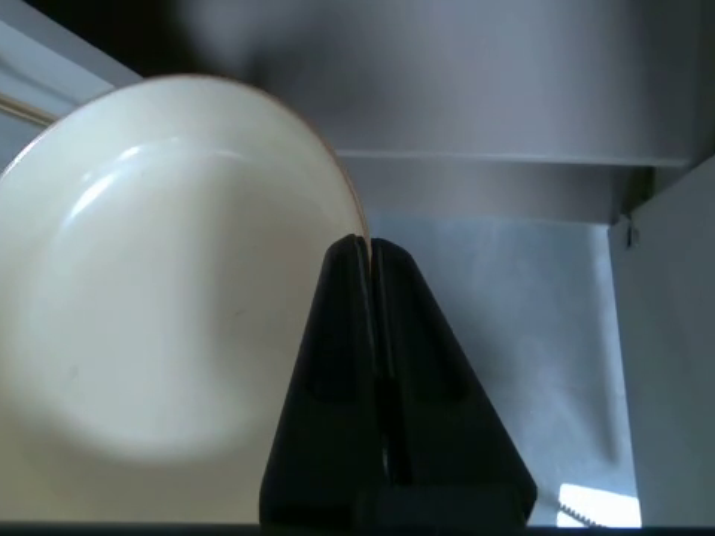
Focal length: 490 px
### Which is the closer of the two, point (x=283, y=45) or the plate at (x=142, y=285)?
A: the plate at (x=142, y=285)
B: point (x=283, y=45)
A

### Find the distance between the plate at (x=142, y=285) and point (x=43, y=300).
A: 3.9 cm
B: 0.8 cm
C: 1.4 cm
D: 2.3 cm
A

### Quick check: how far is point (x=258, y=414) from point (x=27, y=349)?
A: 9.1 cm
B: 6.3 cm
A

